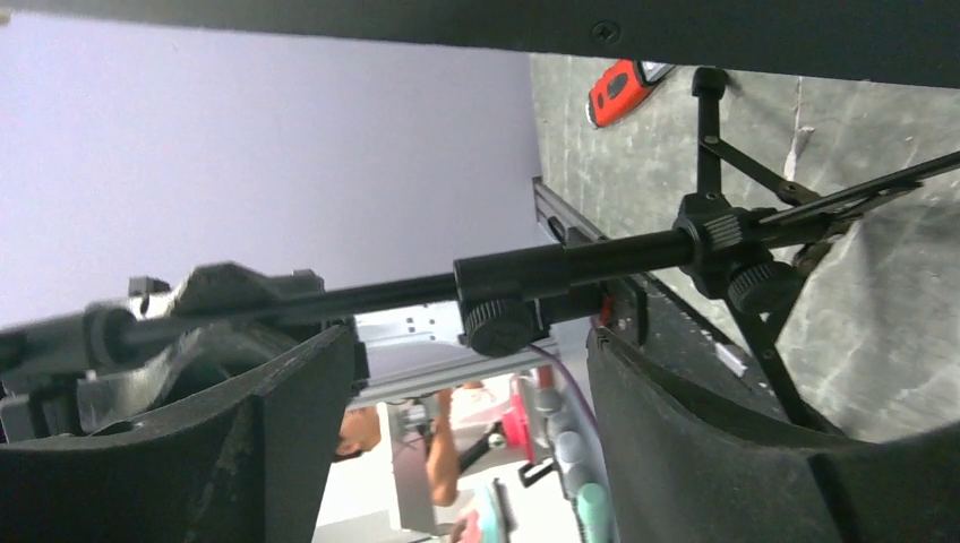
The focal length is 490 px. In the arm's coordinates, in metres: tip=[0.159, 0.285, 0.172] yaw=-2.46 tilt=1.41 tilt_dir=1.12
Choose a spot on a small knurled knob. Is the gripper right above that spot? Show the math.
Small knurled knob: pixel (768, 283)
Going straight down, the gripper lands at: (504, 324)
Offset right in the picture ≈ 0.001 m
Offset up in the picture ≈ -0.007 m, after correcting for the viewing angle (in raw pixels, the point is above the landing spot)
Picture right, in the arm's axes = (cos(yaw), sin(yaw)) = (cos(-2.46), sin(-2.46)) = (-0.777, -0.630)
Picture up, in the arm's axes = (-sin(yaw), cos(yaw)) = (0.630, -0.777)
Move = offset right · picture right + offset up · picture up = 0.001 · (-0.777, -0.630) + (-0.007) · (0.630, -0.777) = (-0.005, 0.005) m
Goal = tip + move = (0.159, 0.285) + (-0.005, 0.005) = (0.154, 0.290) m
Length of the move = √((-0.005)² + 0.005²) = 0.007 m
Lined up (within 0.02 m)? 0.007 < 0.02, so yes
